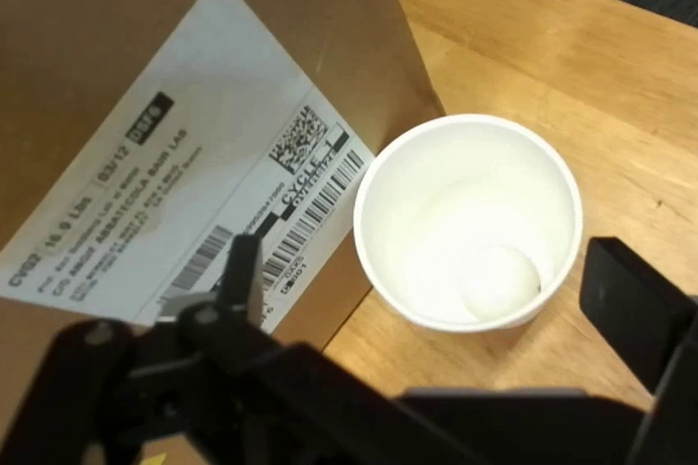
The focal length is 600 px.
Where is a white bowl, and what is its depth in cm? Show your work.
Location: (501, 283)
Endpoints: (354, 223), (582, 223)
Apparent size = 582 - 354 = 228 px
Real size ~ 8.7 cm
Depth = focal length * real size / apparent size = 600 * 8.7 / 228 = 22.9 cm
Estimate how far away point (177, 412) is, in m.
0.114
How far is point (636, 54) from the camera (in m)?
0.341
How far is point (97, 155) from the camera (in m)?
0.155
